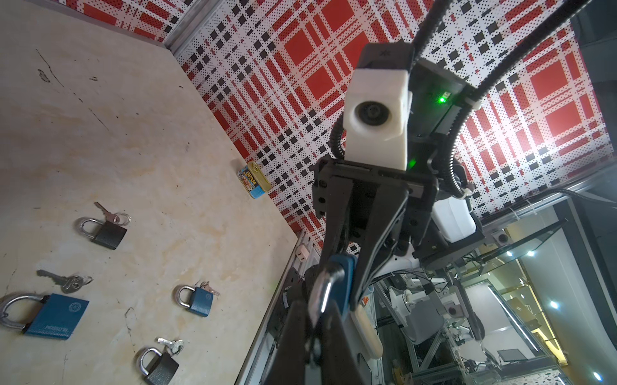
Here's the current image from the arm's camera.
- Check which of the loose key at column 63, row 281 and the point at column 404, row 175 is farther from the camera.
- the loose key at column 63, row 281
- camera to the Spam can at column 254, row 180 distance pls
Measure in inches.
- roughly 25.5 inches
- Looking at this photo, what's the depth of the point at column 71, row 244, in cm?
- roughly 27.8 centimetres
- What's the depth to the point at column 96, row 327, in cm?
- roughly 26.3 centimetres
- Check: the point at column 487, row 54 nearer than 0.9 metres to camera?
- yes
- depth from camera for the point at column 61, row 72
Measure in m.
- roughly 0.369 metres
